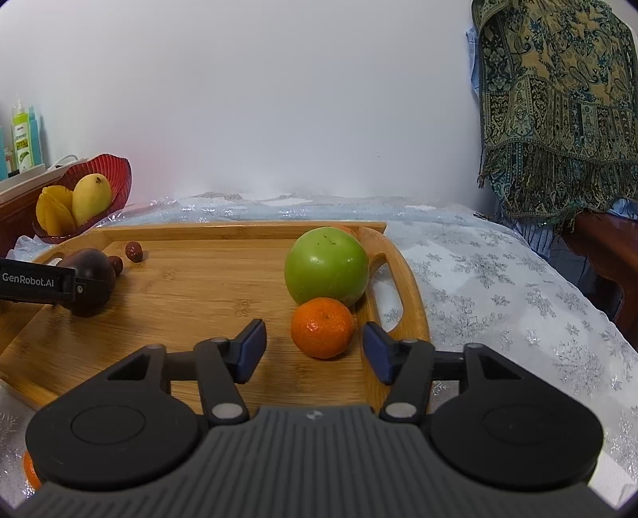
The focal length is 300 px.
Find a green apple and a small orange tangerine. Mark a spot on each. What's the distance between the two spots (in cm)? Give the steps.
Green apple: at (326, 265), depth: about 18.2 cm
Small orange tangerine: at (322, 327), depth: about 15.9 cm
Offset across the image: about 3.3 cm
Depth offset = 18.2 - 15.9 = 2.3 cm
Straight-line distance = sqrt(offset across the image^2 + depth offset^2) = sqrt(3.3^2 + 2.3^2) = 4.0 cm
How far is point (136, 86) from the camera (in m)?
0.51
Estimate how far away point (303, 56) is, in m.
0.50
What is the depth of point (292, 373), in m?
0.16
